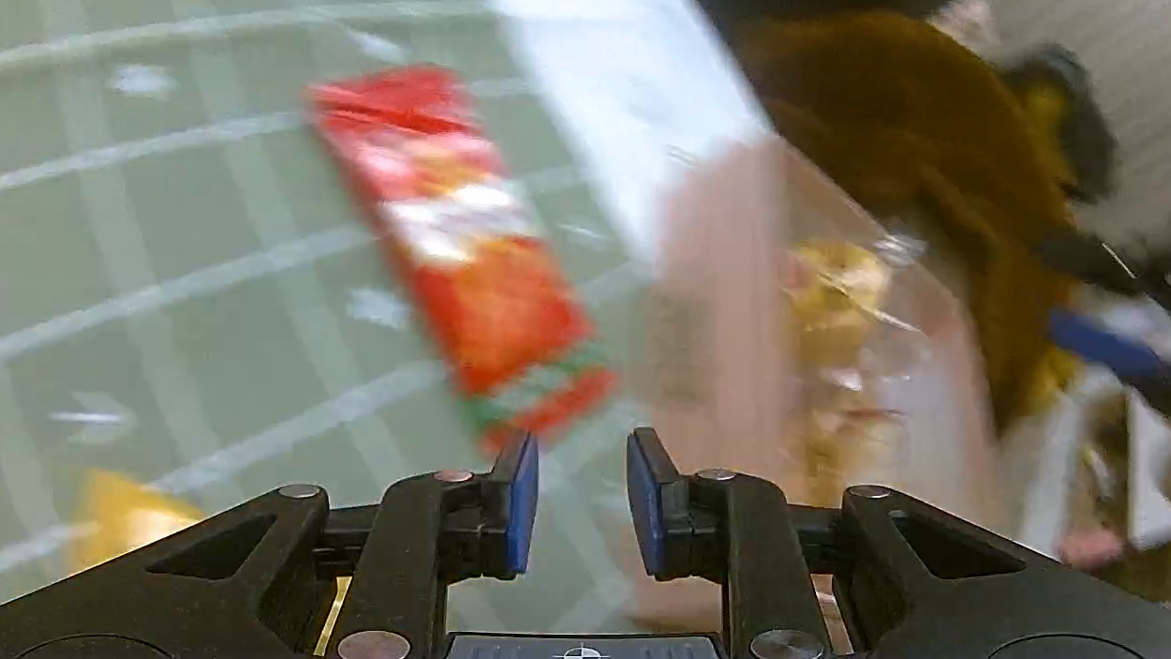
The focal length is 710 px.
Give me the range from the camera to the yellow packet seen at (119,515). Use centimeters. In this image, the depth of the yellow packet seen at (119,515) is roughly 13 cm.
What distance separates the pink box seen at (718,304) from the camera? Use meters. The distance between the lens and the pink box seen at (718,304) is 0.26 m.
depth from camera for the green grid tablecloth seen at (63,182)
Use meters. The green grid tablecloth seen at (63,182) lies at roughly 0.15 m from the camera.
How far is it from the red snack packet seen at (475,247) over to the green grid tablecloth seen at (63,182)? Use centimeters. Measured in 3D, the distance from the red snack packet seen at (475,247) to the green grid tablecloth seen at (63,182) is 13 cm.
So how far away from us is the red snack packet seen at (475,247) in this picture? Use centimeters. Relative to the camera, the red snack packet seen at (475,247) sits at a depth of 23 cm.
